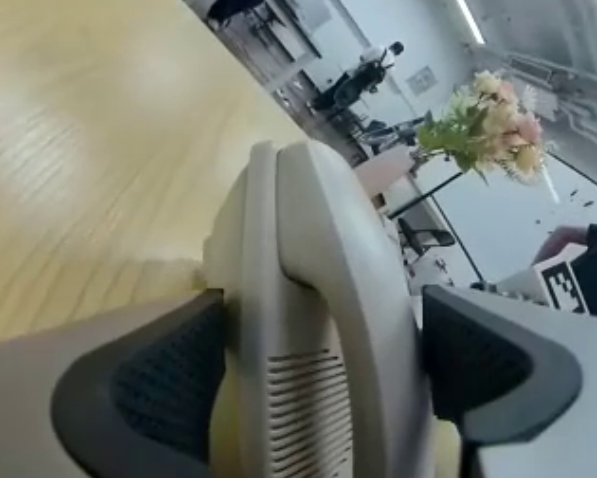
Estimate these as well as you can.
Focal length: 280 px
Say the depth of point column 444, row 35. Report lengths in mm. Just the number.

4302

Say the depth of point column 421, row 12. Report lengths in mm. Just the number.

4059

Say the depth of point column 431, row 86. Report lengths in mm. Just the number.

5127

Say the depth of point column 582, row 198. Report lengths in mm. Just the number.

1267

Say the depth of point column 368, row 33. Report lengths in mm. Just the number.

4535

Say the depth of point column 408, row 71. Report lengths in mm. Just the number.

4973

